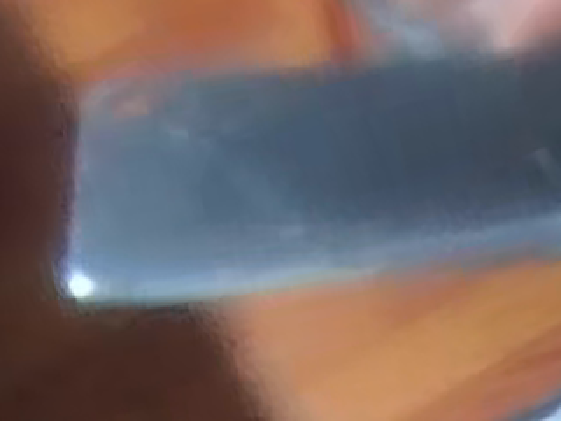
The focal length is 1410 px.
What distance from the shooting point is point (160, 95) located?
389 millimetres

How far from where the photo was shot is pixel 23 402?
1140 millimetres

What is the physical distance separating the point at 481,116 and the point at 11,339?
0.859 metres

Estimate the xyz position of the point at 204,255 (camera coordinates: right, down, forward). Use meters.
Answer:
(-0.019, 0.011, 0.359)

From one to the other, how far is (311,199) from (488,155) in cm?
5.0

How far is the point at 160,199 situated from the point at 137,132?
0.021m

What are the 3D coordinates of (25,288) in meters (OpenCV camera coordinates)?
(-0.212, 0.065, 1.218)

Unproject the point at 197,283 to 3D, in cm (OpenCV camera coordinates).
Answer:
(-2.0, 1.8, 35.6)

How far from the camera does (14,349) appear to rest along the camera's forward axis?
118.2cm

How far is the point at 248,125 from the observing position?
1.262 feet

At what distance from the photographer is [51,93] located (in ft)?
3.905

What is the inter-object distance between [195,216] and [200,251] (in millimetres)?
12

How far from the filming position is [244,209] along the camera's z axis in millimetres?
368

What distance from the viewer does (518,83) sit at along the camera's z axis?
1.271 ft

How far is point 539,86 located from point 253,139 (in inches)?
3.16

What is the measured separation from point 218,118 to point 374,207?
53 millimetres

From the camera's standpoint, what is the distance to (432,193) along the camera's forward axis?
0.367 meters

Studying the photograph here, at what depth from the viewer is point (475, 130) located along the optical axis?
38.0cm
